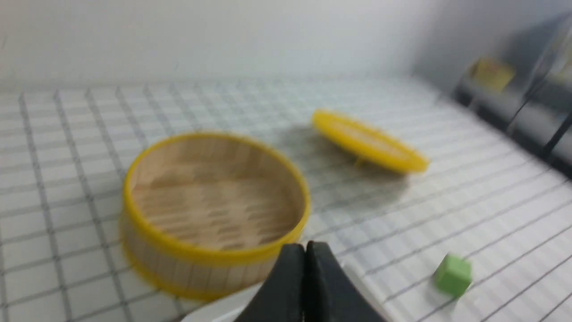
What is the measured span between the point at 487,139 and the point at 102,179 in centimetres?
89.7

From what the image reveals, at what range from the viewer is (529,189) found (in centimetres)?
84.9

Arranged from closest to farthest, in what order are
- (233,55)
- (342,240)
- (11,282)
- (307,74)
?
(11,282) < (342,240) < (233,55) < (307,74)

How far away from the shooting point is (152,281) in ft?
1.40

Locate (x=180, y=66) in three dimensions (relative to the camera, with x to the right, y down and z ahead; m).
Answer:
(-0.210, -0.194, 0.788)

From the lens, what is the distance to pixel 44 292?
0.40 metres

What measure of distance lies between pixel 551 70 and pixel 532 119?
147 mm

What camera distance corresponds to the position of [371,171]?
0.74 m

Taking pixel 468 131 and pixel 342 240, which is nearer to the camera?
pixel 342 240

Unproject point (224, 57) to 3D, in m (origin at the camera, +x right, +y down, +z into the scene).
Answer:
(-0.132, -0.224, 0.836)

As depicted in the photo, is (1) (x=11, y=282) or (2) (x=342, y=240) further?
(2) (x=342, y=240)

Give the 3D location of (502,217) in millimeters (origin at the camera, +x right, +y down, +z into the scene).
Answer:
(382, 92, 723)

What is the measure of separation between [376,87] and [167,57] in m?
0.61

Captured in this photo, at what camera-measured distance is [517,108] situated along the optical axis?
1.25 meters

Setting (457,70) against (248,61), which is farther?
(457,70)

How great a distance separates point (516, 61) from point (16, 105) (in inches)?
56.21

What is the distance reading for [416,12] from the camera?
43.25 inches

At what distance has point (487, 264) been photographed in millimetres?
599

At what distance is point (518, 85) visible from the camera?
1267 mm

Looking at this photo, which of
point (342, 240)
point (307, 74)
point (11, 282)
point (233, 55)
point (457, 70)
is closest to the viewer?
point (11, 282)

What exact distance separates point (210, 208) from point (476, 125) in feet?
2.80

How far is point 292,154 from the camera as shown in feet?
2.39

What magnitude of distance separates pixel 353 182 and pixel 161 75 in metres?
0.41
